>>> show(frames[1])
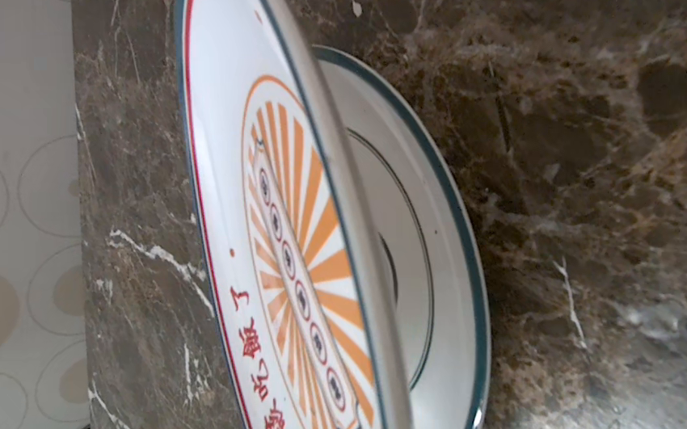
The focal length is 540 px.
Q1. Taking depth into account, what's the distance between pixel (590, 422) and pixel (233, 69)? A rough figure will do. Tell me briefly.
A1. Straight line: 142 mm.

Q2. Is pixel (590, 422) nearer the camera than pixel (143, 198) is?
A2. Yes.

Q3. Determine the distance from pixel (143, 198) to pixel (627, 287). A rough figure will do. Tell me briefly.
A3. About 349 mm.

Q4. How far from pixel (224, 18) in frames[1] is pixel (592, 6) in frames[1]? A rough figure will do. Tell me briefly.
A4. Best guess: 99 mm.

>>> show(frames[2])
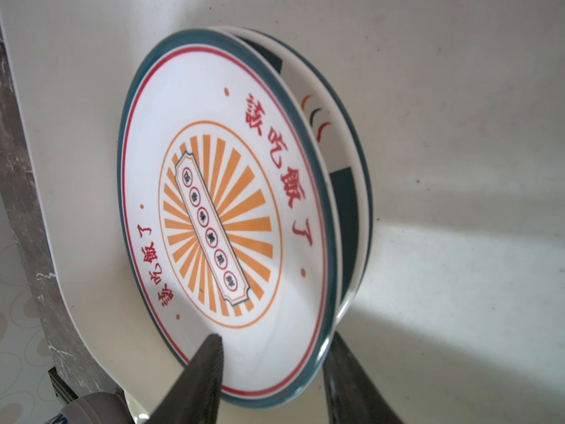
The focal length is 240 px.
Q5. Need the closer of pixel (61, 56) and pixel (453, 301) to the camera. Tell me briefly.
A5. It looks like pixel (453, 301) is nearer.

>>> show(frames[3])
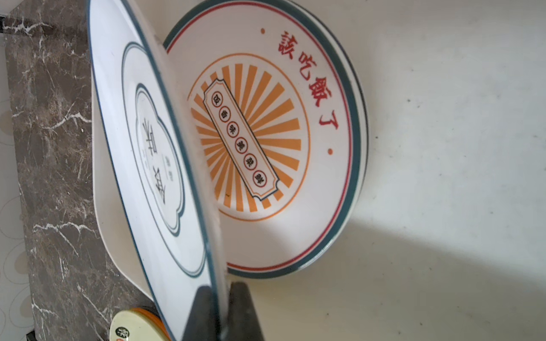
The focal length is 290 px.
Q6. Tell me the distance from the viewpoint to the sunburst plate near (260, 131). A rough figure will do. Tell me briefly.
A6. Somewhere near 184 mm.

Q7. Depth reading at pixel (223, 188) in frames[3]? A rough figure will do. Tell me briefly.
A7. 213 mm.

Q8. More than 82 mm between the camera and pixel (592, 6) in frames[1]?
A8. Yes.

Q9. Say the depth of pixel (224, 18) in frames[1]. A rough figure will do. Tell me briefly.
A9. I'd estimate 149 mm.

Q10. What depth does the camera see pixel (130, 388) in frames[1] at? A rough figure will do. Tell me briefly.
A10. Roughly 497 mm.

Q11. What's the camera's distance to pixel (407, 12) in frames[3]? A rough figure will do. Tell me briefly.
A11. Approximately 153 mm.

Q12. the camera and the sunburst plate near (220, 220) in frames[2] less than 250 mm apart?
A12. Yes.

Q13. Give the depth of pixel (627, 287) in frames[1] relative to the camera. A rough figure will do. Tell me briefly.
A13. I'd estimate 141 mm.

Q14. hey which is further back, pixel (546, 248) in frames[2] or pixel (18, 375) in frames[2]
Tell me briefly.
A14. The farther one is pixel (18, 375) in frames[2].

